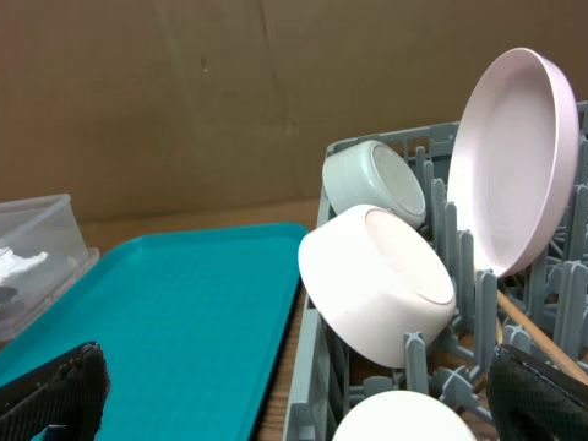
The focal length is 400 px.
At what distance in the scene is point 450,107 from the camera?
1.802 feet

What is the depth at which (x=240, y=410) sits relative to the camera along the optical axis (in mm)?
304

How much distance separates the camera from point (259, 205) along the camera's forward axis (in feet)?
2.19

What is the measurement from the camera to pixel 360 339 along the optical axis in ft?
0.77

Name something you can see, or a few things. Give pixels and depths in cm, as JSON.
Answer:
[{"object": "white bowl", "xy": [379, 288], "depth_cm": 23.1}]

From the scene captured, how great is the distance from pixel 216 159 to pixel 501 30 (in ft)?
1.45

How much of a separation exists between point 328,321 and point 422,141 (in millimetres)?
371

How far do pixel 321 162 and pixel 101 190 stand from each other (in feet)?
1.35

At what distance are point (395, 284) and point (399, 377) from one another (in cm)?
8.1

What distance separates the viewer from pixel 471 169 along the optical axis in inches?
15.40

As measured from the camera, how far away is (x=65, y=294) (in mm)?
493

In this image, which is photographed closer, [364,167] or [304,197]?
[364,167]

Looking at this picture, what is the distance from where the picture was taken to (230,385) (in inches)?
12.92

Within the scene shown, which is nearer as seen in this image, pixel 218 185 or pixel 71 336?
pixel 71 336

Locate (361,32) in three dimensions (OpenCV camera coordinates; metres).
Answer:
(0.090, -0.250, 0.524)

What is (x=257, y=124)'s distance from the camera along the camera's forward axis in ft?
2.00

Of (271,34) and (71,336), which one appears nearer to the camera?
(71,336)

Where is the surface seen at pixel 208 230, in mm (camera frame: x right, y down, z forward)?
(-122, 15, 574)
